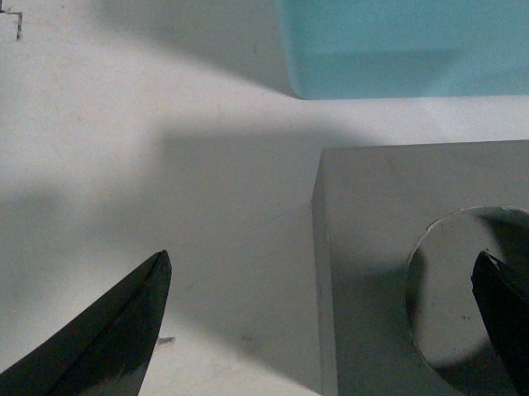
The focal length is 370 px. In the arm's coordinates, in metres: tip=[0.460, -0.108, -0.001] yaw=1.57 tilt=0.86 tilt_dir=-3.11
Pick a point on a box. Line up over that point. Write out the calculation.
Box: at (380, 21)
Spot straight below the gripper: (300, 278)
Offset right in the picture ≈ 0.024 m
Offset up in the picture ≈ 0.078 m
Picture right, in the arm's axes = (cos(yaw), sin(yaw)) = (cos(1.57), sin(1.57)) = (0.001, 1.000)
Picture up, in the arm's axes = (-sin(yaw), cos(yaw)) = (-1.000, 0.001)
Move = offset right × picture right + offset up × picture up = 0.024 × (0.001, 1.000) + 0.078 × (-1.000, 0.001) = (-0.078, 0.024) m
Goal = tip + move = (0.460, -0.108) + (-0.078, 0.024) = (0.382, -0.084) m
Distance to move = √((-0.078)² + 0.024²) = 0.082 m
Lined up before moving (within 0.02 m)? 0.082 ≥ 0.02, so no
